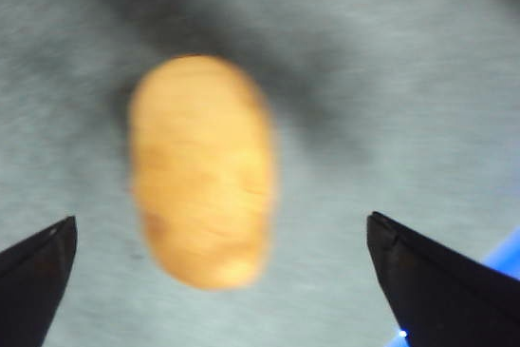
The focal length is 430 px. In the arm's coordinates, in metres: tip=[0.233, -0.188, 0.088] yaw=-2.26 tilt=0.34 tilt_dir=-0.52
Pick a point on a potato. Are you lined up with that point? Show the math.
Potato: at (202, 170)
Where the gripper would land: (227, 214)
Offset right in the image ~ -0.009 m
Offset up in the image ~ 0.016 m
Image right, in the arm's axes = (cos(yaw), sin(yaw)) = (cos(-2.26), sin(-2.26)) = (-0.636, -0.772)
Image up, in the arm's axes = (-sin(yaw), cos(yaw)) = (0.772, -0.636)
Move = offset right * image right + offset up * image up = -0.009 * (-0.636, -0.772) + 0.016 * (0.772, -0.636) = (0.018, -0.003) m
New position = tip + move = (0.233, -0.188) + (0.018, -0.003) = (0.251, -0.191) m
Distance to move = sqrt(0.018**2 + (-0.003)**2) = 0.018 m
Lined up (within 0.02 m)? 0.018 < 0.02, so yes
